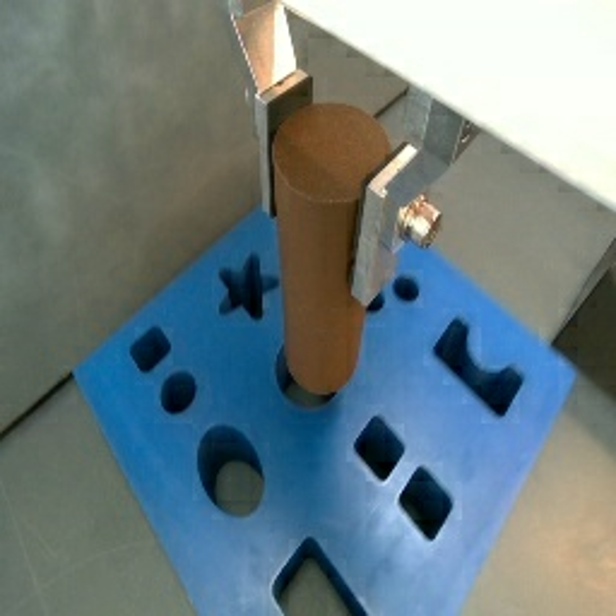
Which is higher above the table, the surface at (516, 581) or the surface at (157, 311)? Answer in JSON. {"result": "surface at (157, 311)"}
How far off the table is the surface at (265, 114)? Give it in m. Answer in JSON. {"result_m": 0.183}
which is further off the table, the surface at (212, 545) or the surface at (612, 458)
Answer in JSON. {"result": "surface at (212, 545)"}
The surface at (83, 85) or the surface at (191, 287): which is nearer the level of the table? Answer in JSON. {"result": "surface at (191, 287)"}
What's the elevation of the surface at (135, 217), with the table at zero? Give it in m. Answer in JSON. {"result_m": 0.047}
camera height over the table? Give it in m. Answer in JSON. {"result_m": 0.259}
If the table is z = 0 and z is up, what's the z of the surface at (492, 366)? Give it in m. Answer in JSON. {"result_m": 0.049}
